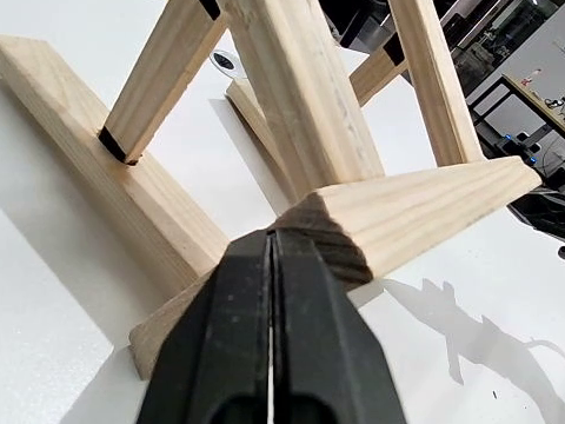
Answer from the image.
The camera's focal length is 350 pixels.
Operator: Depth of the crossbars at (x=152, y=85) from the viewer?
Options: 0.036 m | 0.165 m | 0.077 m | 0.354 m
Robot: 0.165 m
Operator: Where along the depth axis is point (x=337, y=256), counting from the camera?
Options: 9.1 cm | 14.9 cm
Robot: 9.1 cm
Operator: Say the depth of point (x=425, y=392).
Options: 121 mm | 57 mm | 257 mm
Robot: 257 mm
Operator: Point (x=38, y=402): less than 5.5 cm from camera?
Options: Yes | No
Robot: No
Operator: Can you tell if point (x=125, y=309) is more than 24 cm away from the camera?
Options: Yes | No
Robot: No
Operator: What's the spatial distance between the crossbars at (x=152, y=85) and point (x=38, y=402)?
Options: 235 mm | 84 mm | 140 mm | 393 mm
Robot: 140 mm
